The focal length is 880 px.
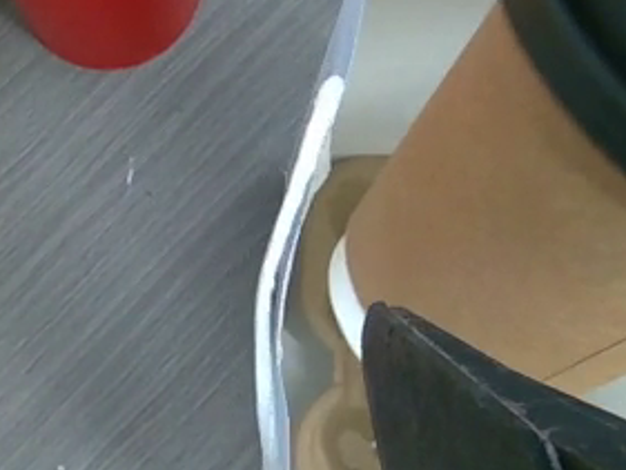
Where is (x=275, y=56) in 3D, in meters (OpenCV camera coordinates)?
(-0.022, -0.100, 0.494)

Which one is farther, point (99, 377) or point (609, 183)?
point (99, 377)

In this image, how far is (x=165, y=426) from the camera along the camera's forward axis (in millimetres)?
456

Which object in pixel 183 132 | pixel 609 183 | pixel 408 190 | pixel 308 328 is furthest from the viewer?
pixel 183 132

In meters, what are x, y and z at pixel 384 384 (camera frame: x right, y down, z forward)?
(0.011, 0.023, 0.141)

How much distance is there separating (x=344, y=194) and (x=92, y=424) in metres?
0.178

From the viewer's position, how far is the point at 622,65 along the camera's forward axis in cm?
14.7

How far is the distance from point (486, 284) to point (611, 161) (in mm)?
39

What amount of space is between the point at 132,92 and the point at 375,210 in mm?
316

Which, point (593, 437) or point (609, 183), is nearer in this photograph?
point (593, 437)

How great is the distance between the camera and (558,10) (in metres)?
0.147

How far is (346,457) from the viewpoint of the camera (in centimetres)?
42.9

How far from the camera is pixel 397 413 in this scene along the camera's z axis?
5.22 inches

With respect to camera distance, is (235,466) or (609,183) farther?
(235,466)

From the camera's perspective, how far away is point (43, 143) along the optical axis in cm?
47.4

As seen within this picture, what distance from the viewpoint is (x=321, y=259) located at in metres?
0.434

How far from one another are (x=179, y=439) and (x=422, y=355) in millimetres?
356

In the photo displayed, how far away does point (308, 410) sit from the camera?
1.373 feet

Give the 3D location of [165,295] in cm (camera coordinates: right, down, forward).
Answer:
(-7.9, 3.2, 46.7)

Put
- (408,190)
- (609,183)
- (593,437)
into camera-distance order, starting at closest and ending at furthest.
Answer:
(593,437) < (609,183) < (408,190)

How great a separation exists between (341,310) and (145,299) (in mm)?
274

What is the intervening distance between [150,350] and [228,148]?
0.390ft

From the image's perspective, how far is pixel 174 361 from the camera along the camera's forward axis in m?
0.462
